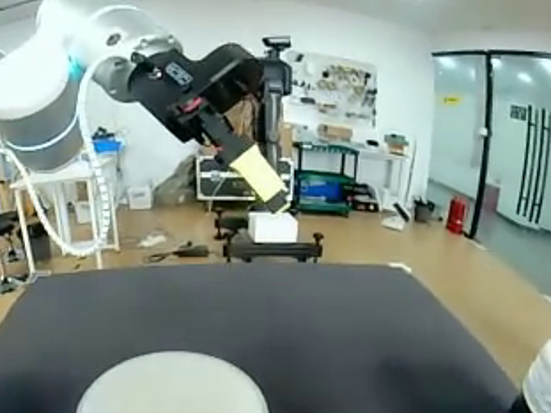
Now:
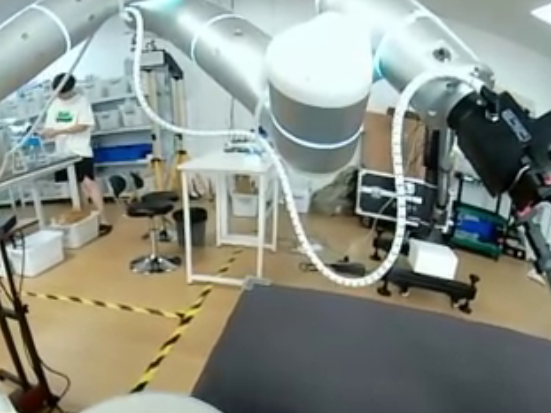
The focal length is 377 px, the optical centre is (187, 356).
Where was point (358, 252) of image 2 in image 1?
[202, 235]
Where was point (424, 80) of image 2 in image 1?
[95, 66]
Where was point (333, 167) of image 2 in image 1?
[62, 159]
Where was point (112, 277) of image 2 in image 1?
out of view
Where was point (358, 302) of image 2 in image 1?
[128, 270]
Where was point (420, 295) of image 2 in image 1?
[264, 262]
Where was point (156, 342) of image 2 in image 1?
hidden
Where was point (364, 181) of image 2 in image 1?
[202, 168]
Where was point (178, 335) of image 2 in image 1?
hidden
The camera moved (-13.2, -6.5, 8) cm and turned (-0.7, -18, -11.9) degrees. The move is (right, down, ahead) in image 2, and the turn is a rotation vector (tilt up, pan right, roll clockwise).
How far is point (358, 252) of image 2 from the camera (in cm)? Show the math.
Same point in image 1: (202, 235)
Lens distortion: too large to triangulate
Depth by eye: about 269.2 cm
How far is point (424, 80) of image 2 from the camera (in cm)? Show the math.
Same point in image 1: (95, 66)
Lens distortion: too large to triangulate
Depth by eye: about 19.3 cm
